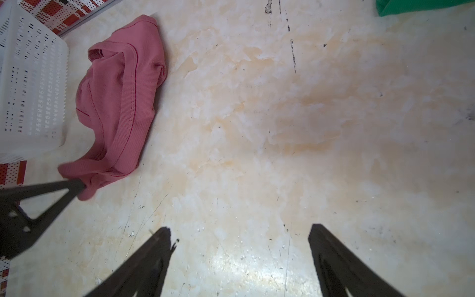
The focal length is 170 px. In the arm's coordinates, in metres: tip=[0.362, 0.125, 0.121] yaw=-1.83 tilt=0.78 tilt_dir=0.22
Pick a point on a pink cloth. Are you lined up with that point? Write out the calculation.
Pink cloth: pixel (126, 74)
Where the gripper would land if it went straight down: (277, 210)
Offset right in the picture ≈ -0.243 m
Offset up in the picture ≈ 0.201 m
Picture right, in the arm's axes = (cos(yaw), sin(yaw)) = (cos(-1.83), sin(-1.83)) = (-0.256, -0.967)
Picture up, in the arm's axes = (-sin(yaw), cos(yaw)) = (0.967, -0.256)
Move = offset right * picture right + offset up * picture up = -0.243 * (-0.256, -0.967) + 0.201 * (0.967, -0.256) = (0.257, 0.184) m
Goal = tip + move = (0.362, 0.125) + (0.257, 0.184) = (0.619, 0.309) m
Distance to move = sqrt(0.257^2 + 0.184^2) = 0.316 m
Lined up (within 0.02 m)? 0.316 >= 0.02, so no
